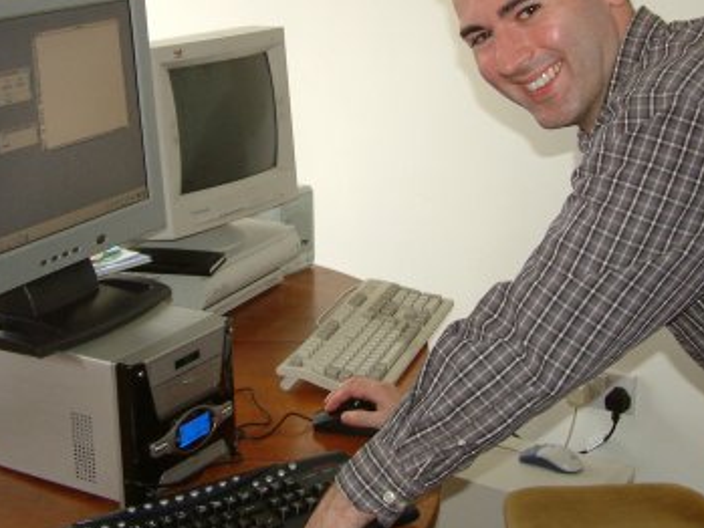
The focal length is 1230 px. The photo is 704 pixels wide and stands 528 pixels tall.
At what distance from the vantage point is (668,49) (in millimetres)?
1441

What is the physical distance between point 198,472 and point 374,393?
0.93 ft

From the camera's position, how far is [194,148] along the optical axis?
2186mm

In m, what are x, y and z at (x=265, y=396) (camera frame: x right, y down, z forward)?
(-0.13, 0.19, 1.81)

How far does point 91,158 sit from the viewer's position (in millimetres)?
1702

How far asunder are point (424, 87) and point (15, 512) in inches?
68.4

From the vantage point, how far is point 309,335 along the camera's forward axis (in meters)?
2.04

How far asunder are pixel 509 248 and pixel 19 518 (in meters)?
1.70

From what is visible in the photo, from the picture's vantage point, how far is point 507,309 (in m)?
1.30

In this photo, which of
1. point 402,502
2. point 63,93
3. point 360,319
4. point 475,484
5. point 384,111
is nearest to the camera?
point 402,502

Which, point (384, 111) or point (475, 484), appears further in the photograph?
point (384, 111)

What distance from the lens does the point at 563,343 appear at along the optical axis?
128 cm

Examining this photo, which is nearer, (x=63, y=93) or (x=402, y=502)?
(x=402, y=502)

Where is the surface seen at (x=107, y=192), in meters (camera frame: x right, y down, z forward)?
(-0.35, -0.10, 1.74)

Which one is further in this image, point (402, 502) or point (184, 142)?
point (184, 142)

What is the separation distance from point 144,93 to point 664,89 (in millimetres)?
809

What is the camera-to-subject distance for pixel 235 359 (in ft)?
6.42

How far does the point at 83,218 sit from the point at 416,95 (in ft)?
4.67

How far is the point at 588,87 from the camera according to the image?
1.58 meters

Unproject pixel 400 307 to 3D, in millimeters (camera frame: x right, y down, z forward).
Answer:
(82, 73, 2095)

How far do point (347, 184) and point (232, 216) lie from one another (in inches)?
35.5

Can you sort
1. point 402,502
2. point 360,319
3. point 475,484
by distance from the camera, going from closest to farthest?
point 402,502 < point 360,319 < point 475,484

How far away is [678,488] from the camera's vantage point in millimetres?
2200
